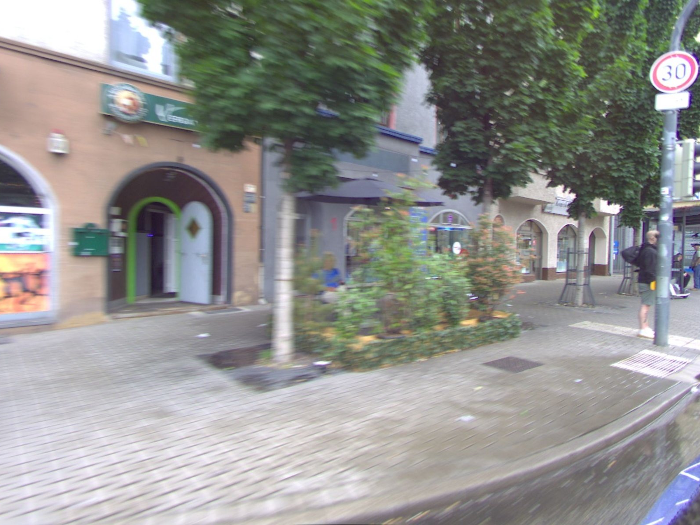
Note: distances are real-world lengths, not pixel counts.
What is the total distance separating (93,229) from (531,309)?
896 centimetres

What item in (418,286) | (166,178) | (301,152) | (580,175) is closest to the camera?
(301,152)

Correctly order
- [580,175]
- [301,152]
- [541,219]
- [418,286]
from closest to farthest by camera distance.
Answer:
[301,152] < [418,286] < [580,175] < [541,219]

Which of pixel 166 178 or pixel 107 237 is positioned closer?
pixel 107 237

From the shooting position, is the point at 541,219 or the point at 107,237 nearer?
the point at 107,237

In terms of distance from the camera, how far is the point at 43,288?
283 inches

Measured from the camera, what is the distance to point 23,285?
698cm

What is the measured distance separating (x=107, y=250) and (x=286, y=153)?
4.30 m

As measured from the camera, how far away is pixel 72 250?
23.7 feet

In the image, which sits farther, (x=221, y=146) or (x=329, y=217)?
(x=329, y=217)

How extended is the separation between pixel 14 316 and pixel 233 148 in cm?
481

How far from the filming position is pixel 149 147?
8.00 meters

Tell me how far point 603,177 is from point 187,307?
992cm

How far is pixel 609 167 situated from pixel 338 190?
854 cm

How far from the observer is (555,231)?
1901cm

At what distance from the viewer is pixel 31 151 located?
6817mm

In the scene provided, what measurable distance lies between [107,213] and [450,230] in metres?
11.9

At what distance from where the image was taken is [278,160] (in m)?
5.46

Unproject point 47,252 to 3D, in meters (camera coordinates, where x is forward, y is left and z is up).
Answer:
(7.21, 5.07, 0.16)

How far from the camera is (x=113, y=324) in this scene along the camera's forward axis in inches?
286

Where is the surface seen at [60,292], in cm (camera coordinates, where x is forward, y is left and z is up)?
(717, 481, -48)

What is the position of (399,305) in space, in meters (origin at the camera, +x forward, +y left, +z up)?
(5.54, -0.63, -0.52)

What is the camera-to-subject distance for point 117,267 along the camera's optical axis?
8.29 metres
